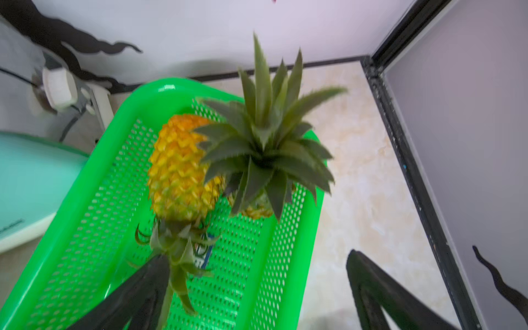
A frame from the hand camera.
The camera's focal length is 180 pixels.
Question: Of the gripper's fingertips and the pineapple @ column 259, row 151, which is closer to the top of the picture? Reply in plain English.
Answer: The pineapple @ column 259, row 151 is nearer the top of the picture than the gripper's fingertips.

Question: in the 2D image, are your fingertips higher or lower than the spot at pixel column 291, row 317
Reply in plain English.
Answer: The fingertips are higher in the 2D image.

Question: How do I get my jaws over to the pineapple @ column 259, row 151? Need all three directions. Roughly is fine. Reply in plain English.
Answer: 0.00 m right, 0.03 m up and 0.06 m forward to reach the pineapple @ column 259, row 151.

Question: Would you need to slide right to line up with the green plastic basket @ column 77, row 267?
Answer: no

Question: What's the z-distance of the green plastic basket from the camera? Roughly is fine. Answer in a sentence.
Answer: It's roughly 0.21 m from the lens.

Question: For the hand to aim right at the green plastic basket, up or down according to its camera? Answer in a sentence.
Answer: I'd say down.

